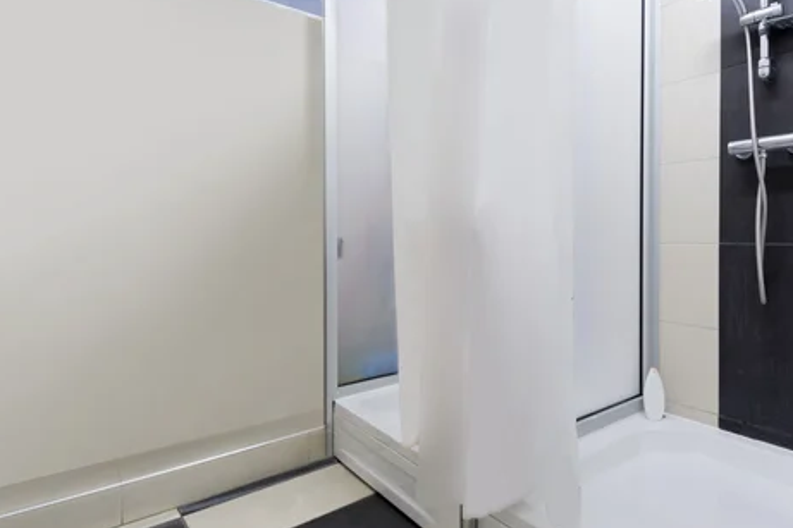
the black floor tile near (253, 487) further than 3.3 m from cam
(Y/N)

N.

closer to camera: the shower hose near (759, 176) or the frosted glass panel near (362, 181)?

The shower hose.

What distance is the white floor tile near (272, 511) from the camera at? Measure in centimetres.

~170.7 cm.

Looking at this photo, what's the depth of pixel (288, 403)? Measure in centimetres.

~195.9 cm.

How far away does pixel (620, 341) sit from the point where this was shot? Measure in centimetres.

~204.3 cm.

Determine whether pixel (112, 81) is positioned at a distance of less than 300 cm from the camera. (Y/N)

Y.

